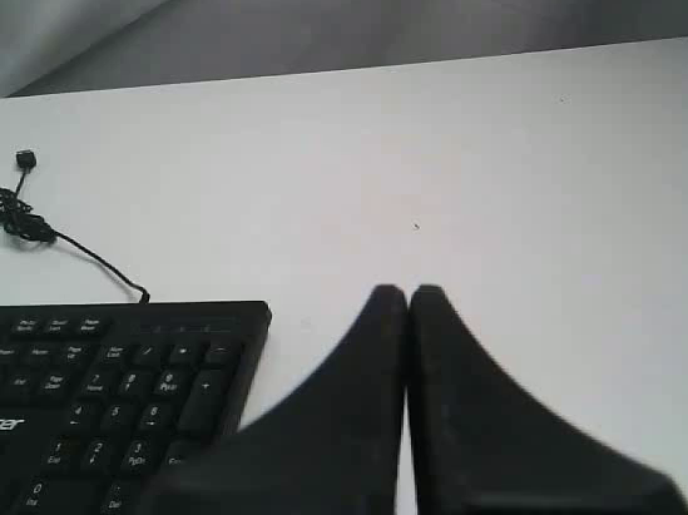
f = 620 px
What direction, left or right, puts the gripper in line with the keyboard near (x=113, y=396)?
Left
Would you say the end effector should go up or down, in its camera view, to point directly at the keyboard near (x=113, y=396)?
Down
2.5in forward along the gripper axis — would that still leave it short of the keyboard near (x=113, y=396)? Reply YES or NO.
YES
